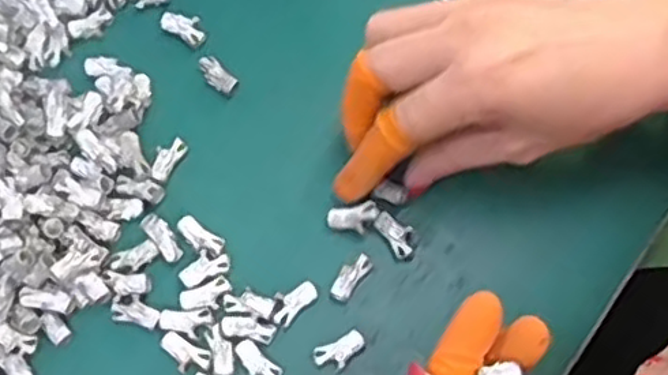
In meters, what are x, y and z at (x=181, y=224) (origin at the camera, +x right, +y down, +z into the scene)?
(-0.068, 0.017, 0.346)

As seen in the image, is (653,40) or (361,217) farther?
(361,217)

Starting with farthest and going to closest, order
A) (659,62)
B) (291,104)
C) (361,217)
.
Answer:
(291,104) → (361,217) → (659,62)

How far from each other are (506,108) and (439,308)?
0.095 m

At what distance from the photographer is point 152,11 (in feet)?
1.279

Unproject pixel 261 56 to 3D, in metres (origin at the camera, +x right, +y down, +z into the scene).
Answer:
(-0.036, -0.064, 0.386)

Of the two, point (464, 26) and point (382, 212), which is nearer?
point (464, 26)

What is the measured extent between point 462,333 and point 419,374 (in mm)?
22

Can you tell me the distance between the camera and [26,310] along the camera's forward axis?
1.066ft

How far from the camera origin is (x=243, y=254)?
34.5 centimetres

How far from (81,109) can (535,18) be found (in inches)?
7.98

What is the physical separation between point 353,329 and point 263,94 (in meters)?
0.124

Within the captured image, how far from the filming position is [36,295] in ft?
1.071

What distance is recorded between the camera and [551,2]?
1.055ft

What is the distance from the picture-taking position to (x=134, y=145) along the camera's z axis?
354 millimetres

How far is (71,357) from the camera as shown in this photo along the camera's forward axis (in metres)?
0.328

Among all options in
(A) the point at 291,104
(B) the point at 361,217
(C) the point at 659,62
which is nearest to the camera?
(C) the point at 659,62

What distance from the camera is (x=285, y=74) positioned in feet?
1.262

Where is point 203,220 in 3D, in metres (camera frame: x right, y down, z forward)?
(-0.059, 0.015, 0.351)

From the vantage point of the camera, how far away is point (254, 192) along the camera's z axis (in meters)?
0.359

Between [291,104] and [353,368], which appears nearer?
[353,368]

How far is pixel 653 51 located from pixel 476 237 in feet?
0.345

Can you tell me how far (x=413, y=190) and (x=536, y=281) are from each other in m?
0.068
